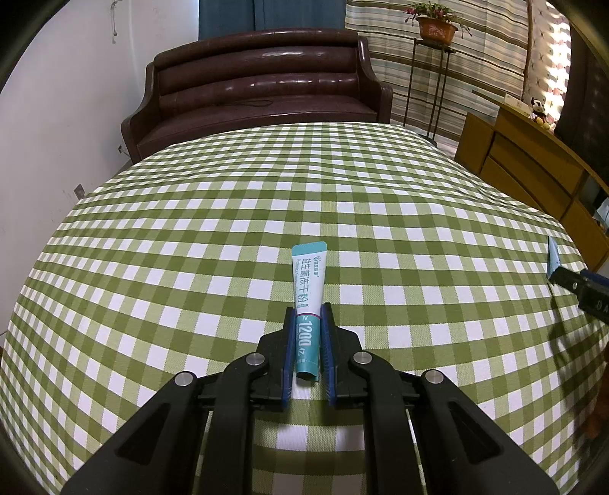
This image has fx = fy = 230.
Operator: Which is closest to the camera between the sofa @ x=259, y=84 and the tablecloth @ x=190, y=236?
Robot: The tablecloth.
Operator: What distance is the sachet @ x=307, y=301 from the camera at?
Robot: 0.124 meters.
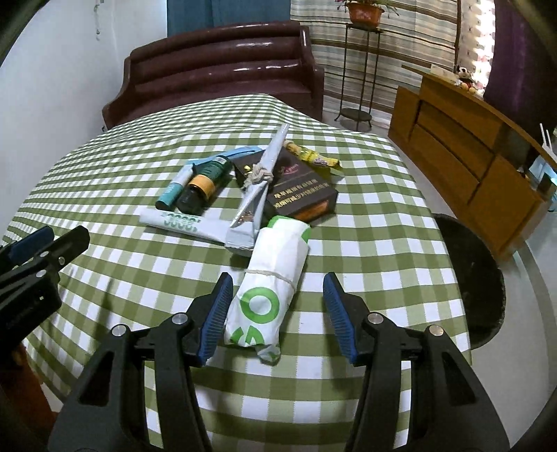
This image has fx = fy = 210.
Operator: Which is closest to the camera between the rolled white-and-green bag @ x=266, y=278 and point x=124, y=174?
Robot: The rolled white-and-green bag @ x=266, y=278.
Operator: What distance is point x=121, y=86 from the camera at?
Robot: 1.382 meters.
